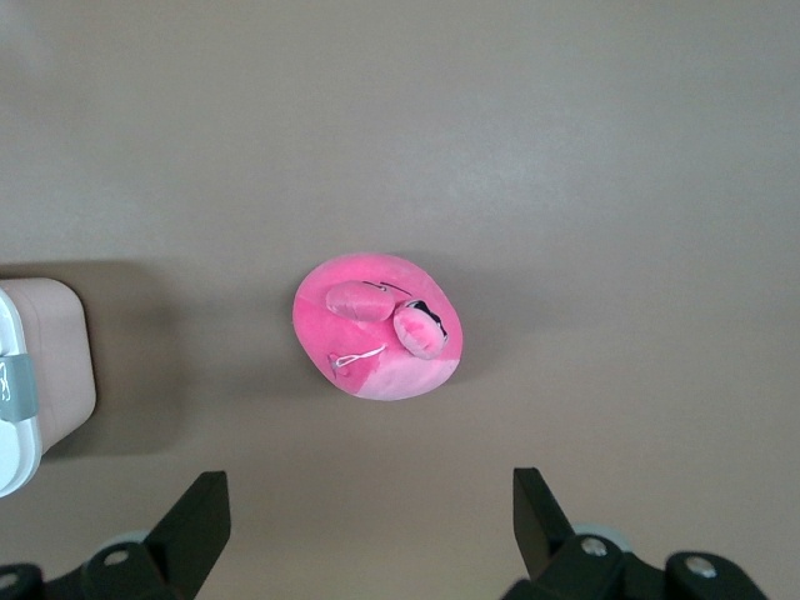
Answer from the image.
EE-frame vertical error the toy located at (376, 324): 8 mm up.
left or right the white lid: Left.
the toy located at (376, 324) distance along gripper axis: 276 mm.
